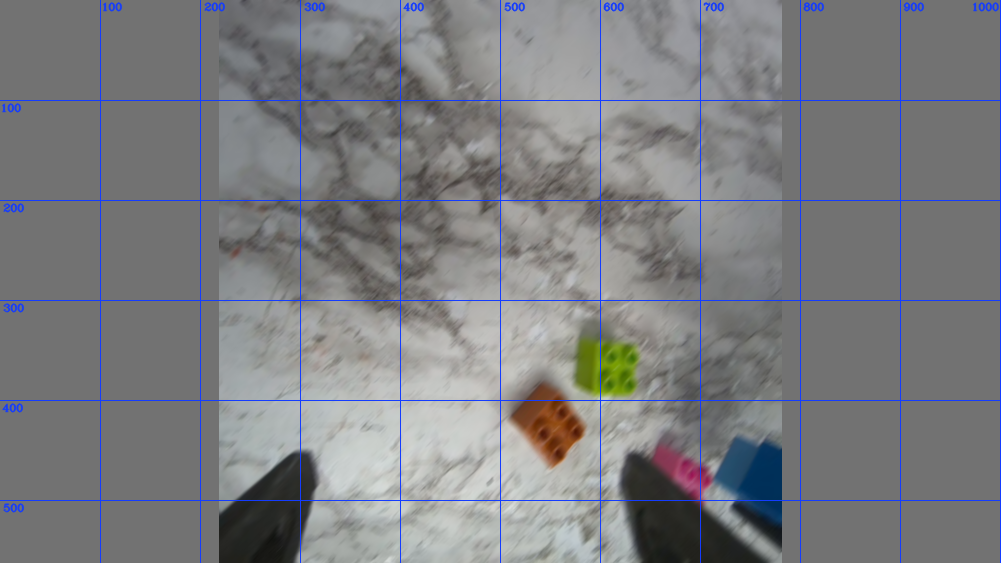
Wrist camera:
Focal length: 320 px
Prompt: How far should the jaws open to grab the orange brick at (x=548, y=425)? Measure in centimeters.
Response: 3.2 cm.

